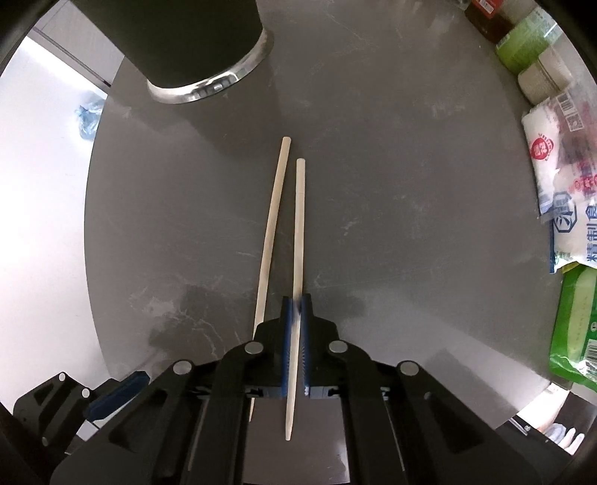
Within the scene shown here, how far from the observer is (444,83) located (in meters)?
0.12

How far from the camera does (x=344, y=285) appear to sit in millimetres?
130

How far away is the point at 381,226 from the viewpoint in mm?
129

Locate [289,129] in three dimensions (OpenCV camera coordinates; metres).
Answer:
(-0.004, -0.075, 0.132)

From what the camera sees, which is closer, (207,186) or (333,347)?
(333,347)

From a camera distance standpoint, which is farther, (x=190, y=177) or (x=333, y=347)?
(x=190, y=177)

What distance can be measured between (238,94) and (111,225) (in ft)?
0.47

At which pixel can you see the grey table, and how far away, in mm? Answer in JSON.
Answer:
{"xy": [392, 187], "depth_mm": 128}

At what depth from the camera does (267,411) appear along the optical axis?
0.433 feet

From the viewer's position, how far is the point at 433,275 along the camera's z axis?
0.415ft

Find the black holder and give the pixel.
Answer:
(194, 45)

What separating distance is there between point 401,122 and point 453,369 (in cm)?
18.4

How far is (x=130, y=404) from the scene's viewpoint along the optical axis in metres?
0.04

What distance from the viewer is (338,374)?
2.80 inches

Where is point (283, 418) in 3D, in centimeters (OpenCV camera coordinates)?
(-0.9, 12.2, 13.1)

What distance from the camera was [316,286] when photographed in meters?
0.13

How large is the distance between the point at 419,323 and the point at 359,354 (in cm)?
7.6

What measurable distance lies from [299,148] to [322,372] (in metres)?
0.12
